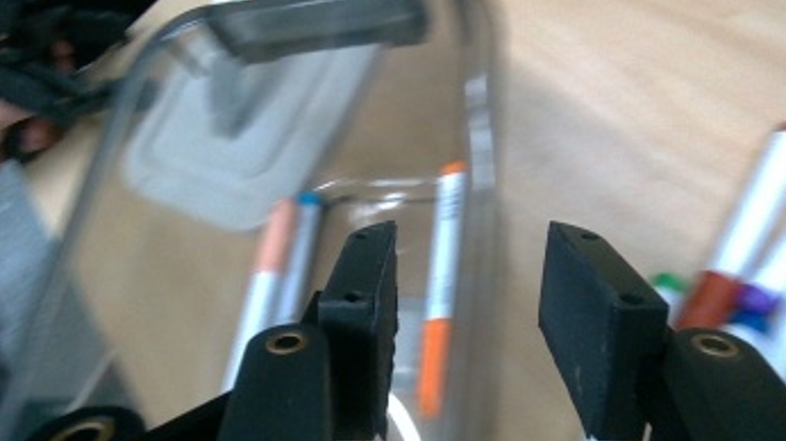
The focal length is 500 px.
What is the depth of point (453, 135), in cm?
30.5
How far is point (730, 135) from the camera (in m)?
0.255
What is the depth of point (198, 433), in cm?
6.3
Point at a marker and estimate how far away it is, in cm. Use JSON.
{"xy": [450, 192], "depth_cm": 26.9}
